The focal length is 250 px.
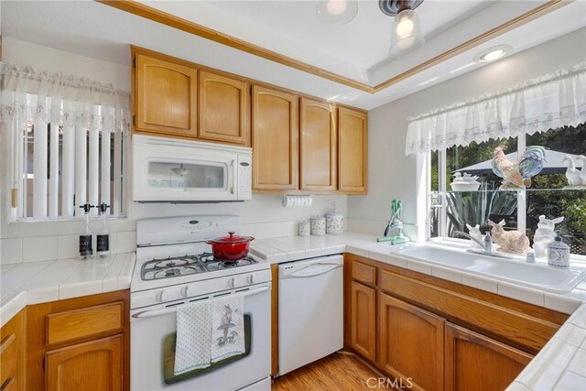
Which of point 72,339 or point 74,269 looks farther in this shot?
point 74,269

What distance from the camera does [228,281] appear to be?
1467 mm

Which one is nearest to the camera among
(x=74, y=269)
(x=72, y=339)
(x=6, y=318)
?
(x=6, y=318)

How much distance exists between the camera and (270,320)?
1.64 metres

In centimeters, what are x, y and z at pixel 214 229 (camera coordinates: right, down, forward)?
(-62, 27, 198)

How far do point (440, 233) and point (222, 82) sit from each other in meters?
2.12

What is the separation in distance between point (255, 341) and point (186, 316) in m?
0.50

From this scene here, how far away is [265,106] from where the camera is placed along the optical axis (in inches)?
79.0

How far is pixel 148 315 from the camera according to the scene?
4.06 feet

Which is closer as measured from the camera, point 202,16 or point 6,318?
point 6,318

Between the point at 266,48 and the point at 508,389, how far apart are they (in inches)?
71.7

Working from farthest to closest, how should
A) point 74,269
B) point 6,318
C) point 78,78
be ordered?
point 78,78
point 74,269
point 6,318

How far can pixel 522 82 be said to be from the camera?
1568 millimetres

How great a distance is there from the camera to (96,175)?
66.7 inches

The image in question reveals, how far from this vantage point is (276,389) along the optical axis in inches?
66.8

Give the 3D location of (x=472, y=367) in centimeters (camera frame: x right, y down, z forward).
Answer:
(92, 88, 128)

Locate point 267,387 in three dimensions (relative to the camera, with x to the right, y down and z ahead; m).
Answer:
(-0.16, 1.24, 1.62)

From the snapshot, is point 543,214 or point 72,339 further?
point 543,214

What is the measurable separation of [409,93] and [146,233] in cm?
241

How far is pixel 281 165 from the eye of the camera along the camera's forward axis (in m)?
2.10

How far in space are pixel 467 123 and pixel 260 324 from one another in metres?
2.00

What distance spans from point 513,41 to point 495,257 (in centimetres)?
130

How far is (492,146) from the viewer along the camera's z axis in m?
1.84
